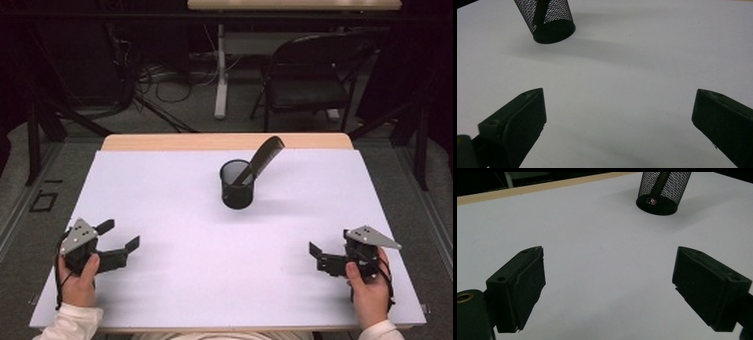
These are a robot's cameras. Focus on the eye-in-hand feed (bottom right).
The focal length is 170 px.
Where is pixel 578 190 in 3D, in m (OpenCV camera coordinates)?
(-0.061, -0.150, 0.387)

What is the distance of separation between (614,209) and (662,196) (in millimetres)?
89

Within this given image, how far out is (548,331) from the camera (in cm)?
14.8

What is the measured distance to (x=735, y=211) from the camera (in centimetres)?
36.7

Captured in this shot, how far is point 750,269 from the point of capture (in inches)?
9.25

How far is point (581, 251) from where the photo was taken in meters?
0.23

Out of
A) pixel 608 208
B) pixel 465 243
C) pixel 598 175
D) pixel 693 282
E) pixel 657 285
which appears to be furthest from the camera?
pixel 598 175

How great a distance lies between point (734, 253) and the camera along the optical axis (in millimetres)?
258

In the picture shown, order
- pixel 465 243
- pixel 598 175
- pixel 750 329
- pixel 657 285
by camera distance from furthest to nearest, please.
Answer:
pixel 598 175, pixel 465 243, pixel 657 285, pixel 750 329

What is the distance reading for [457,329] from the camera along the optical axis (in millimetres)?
48

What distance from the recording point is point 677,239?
0.896 ft

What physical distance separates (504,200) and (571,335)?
30.0 centimetres

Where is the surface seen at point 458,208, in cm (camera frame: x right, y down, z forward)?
(-25.9, -8.4, 28.8)

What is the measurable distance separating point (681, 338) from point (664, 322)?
0.060 feet

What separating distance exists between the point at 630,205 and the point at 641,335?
26.2 centimetres

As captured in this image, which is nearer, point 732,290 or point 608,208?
point 732,290

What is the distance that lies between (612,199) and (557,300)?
0.26m

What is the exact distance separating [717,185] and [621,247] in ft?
1.37

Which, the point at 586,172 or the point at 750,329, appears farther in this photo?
the point at 586,172

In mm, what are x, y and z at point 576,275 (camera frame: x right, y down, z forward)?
(-33, 23, 199)

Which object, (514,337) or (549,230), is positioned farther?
(549,230)

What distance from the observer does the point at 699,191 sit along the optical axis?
436mm

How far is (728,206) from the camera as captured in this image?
1.246 ft
